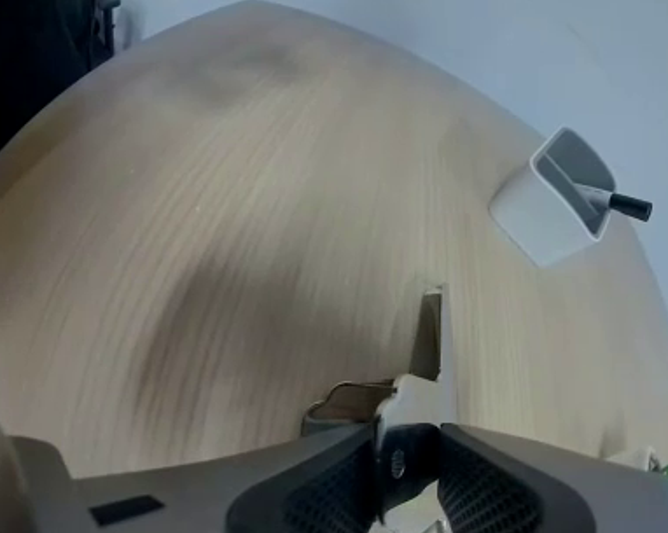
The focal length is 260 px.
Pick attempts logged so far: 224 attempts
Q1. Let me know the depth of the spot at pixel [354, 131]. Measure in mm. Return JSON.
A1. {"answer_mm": 224}

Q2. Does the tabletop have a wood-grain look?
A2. Yes, it does.

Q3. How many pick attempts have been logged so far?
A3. So far, 224 attempts have been logged.

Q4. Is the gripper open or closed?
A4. Closed, or nearly so.

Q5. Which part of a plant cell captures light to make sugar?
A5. The chloroplast.

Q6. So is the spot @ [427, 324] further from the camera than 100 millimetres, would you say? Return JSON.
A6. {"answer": true}

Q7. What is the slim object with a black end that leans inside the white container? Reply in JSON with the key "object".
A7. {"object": "marker pen"}

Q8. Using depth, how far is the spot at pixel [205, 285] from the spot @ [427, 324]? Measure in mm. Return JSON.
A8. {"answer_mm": 124}

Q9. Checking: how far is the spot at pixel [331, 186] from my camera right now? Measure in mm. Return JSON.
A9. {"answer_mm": 185}

